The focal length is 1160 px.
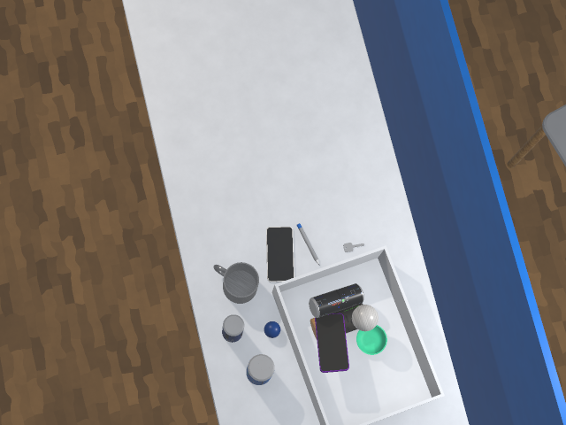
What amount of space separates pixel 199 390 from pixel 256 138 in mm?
1039

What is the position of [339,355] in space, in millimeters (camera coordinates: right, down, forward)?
(139, 354, 2862)

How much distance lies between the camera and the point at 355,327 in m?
2.881

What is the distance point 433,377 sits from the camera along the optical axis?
2.858 m

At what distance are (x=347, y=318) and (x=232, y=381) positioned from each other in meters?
0.333

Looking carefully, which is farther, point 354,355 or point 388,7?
point 388,7

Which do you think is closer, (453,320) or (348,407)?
(348,407)

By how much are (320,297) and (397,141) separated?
107.3 centimetres

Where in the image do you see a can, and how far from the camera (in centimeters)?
[260, 369], 282.3 centimeters

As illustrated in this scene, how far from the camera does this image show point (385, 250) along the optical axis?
2.916 metres

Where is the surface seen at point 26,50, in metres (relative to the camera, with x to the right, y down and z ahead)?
(-0.885, -0.559, 3.980)

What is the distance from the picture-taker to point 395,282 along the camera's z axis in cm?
292.0

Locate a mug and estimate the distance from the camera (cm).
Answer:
[239,282], 298.9 cm

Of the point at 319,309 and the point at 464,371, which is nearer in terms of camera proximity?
the point at 319,309

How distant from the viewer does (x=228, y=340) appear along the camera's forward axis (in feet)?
9.601

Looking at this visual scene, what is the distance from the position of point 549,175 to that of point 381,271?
3.993 ft

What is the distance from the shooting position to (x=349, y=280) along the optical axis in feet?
9.878

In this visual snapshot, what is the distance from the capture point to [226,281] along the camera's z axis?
2.987 metres

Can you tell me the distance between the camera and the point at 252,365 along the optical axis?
2.824 metres
